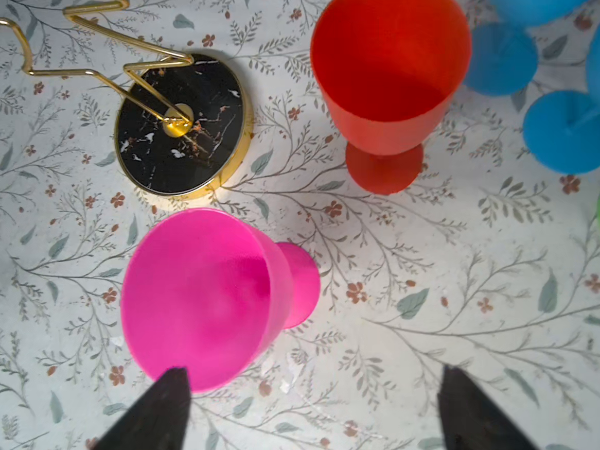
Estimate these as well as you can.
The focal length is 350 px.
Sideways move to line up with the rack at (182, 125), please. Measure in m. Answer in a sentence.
The off-center distance of the rack at (182, 125) from the gripper centerline is 0.136 m to the left.
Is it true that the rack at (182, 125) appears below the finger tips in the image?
No.
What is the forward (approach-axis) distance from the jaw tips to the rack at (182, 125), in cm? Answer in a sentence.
The forward distance from the fingertips along the tool axis to the rack at (182, 125) is 29.7 cm.
